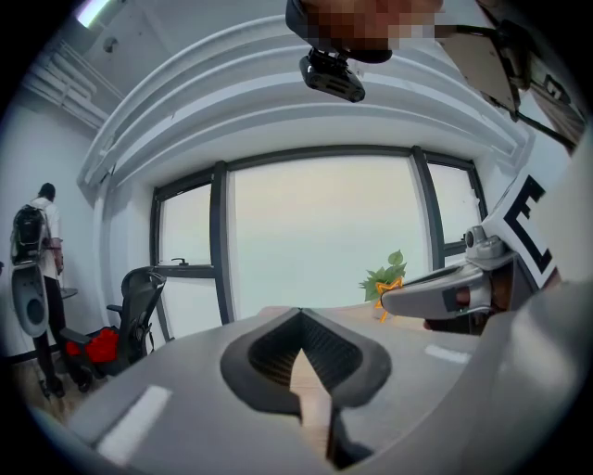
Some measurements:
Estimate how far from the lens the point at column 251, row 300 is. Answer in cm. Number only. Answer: 100.2
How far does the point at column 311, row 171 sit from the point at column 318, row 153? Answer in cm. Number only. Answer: 14.4
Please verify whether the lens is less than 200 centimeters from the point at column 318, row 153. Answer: Yes
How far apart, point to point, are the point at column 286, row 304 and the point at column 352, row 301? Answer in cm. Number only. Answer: 47.7
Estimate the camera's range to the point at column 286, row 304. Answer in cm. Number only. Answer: 96.8
